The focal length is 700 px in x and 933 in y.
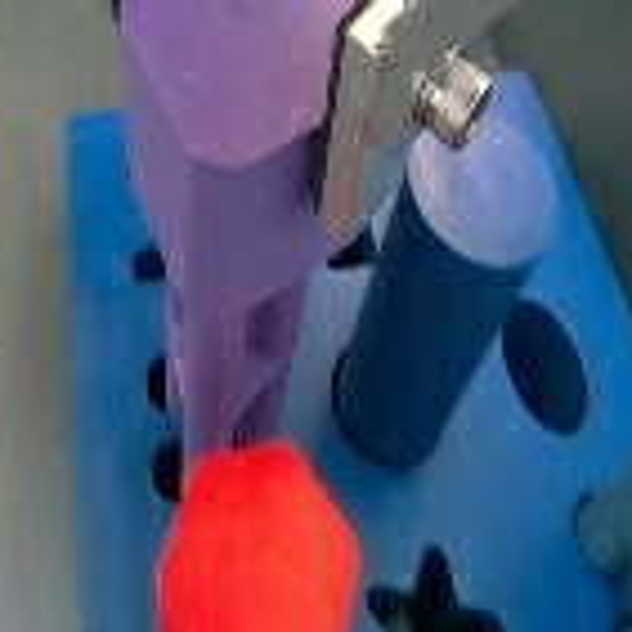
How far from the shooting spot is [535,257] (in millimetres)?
187

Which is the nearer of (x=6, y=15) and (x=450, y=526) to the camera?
(x=450, y=526)

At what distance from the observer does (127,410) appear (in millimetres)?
256

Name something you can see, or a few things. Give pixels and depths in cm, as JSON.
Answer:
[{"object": "red peg", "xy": [248, 589], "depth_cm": 14.1}]

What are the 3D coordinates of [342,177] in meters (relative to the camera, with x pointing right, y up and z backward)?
(0.004, 0.019, -0.125)

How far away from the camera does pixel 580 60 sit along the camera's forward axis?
15.57 inches

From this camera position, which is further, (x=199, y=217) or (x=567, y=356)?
(x=567, y=356)

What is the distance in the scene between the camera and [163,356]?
10.55 inches

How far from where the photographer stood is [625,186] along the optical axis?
0.37 metres

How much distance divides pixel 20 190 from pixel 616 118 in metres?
0.31

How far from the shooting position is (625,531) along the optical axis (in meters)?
0.25

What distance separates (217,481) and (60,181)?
244mm

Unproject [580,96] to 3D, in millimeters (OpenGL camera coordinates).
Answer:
(142, 90, -397)

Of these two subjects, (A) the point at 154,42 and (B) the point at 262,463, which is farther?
(B) the point at 262,463

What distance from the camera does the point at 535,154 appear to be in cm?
20.1

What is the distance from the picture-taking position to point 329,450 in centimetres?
26.5

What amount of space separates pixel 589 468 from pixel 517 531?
0.04m
